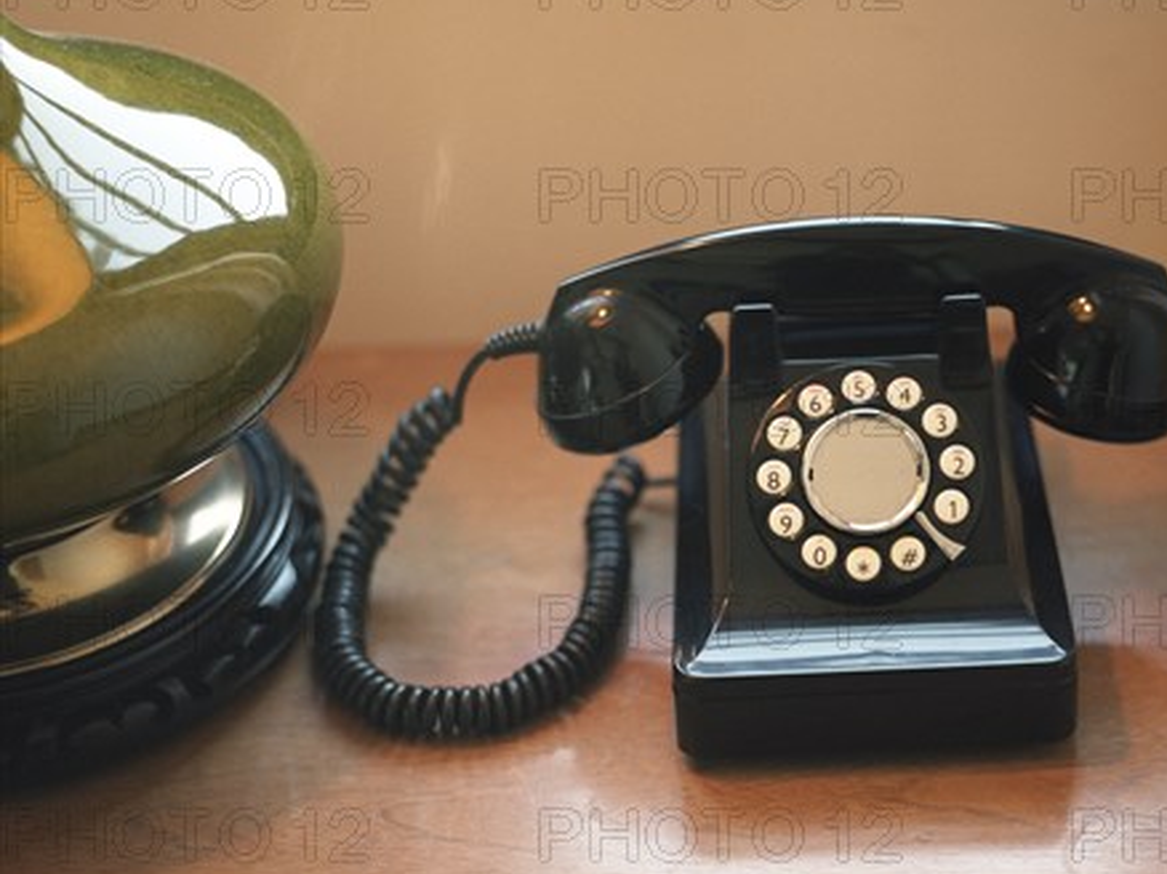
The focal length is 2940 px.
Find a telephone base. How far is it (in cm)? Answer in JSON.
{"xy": [861, 648], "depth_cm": 97.2}
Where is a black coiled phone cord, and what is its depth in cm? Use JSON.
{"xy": [374, 534], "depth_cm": 107.6}
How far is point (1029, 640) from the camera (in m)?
0.969
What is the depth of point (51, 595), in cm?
97.9
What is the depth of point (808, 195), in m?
1.190
